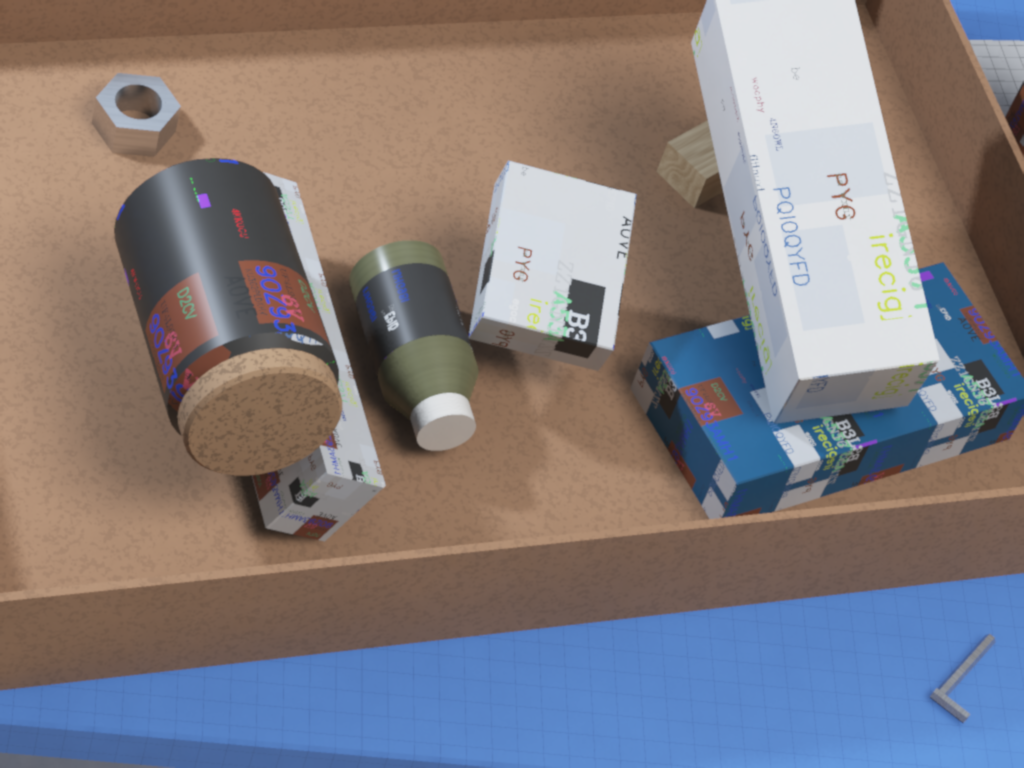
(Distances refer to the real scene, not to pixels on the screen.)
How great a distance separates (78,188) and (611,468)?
0.312 metres

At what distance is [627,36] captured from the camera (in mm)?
1753

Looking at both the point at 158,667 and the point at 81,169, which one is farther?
the point at 81,169

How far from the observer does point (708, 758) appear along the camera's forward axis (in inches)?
57.89

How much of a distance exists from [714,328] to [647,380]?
0.044m

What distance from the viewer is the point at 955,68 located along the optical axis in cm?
171.4

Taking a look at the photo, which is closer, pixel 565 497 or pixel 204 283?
pixel 204 283

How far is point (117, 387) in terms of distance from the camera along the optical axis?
4.996 feet

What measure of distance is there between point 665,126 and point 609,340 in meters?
0.224

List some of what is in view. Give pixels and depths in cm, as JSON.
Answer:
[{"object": "jar", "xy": [228, 316], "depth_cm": 140.3}]

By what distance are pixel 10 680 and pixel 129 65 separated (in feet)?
1.304

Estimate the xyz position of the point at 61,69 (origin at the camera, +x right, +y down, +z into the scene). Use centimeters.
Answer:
(-24.0, -16.7, 164.3)

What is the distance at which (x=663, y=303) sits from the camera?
1.636m

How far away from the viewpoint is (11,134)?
1.608 metres

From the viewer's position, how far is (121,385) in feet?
5.001

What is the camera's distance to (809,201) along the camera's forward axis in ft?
4.991

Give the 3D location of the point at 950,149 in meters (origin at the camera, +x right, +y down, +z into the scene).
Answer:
(0.245, -0.131, 1.728)

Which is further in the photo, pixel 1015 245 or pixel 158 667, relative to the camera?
pixel 1015 245
